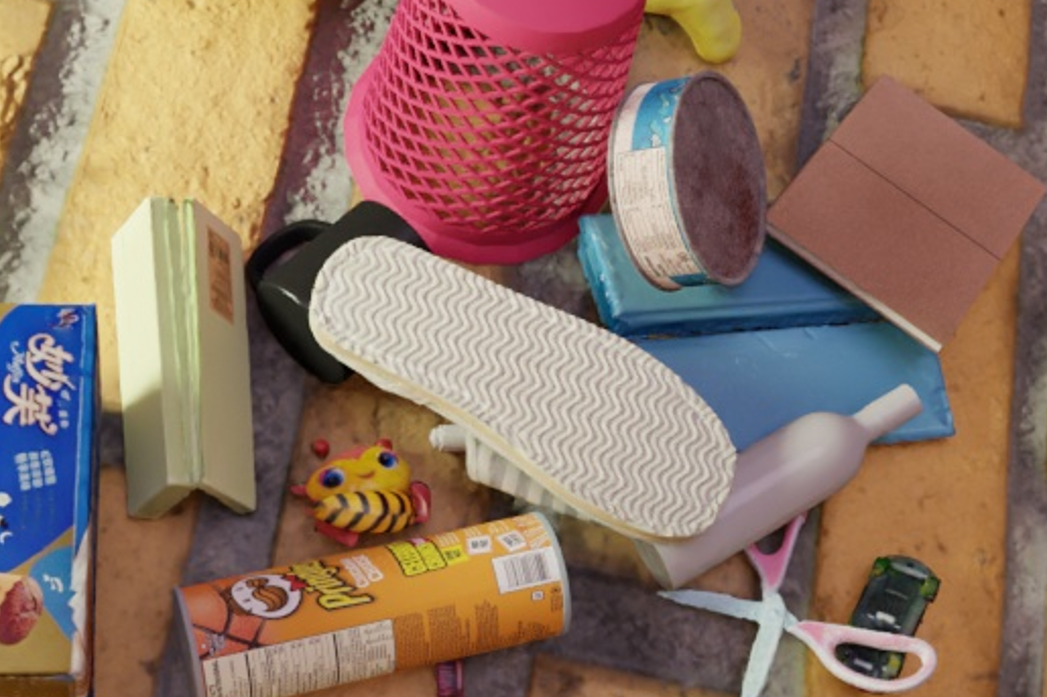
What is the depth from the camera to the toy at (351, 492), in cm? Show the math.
Opposite edges: (290, 491), (430, 491)
Real size across the view ~ 8.3 cm
Size in pixels = 430 - 290 = 140 px
Focal length ~ 1870 px
Depth = focal length * real size / size in pixels = 1870 * 8.3 / 140 = 110.9 cm
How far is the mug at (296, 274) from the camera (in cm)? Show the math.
Opposite edges: (380, 203), (290, 356)
Real size across the view ~ 11.0 cm
Size in pixels = sqrt((380 - 290)**2 + (356 - 203)**2) = 178 px
Depth = focal length * real size / size in pixels = 1870 * 11.0 / 178 = 115.6 cm
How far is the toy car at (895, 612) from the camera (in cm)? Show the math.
Opposite edges: (914, 558), (864, 677)
Real size across the view ~ 7.9 cm
Size in pixels = sqrt((914 - 864)**2 + (677 - 558)**2) = 129 px
Depth = focal length * real size / size in pixels = 1870 * 7.9 / 129 = 114.5 cm
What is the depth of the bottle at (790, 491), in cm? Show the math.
Opposite edges: (646, 566), (915, 391)
Real size across the view ~ 19.7 cm
Size in pixels = sqrt((915 - 646)**2 + (566 - 391)**2) = 321 px
Depth = focal length * real size / size in pixels = 1870 * 19.7 / 321 = 114.8 cm
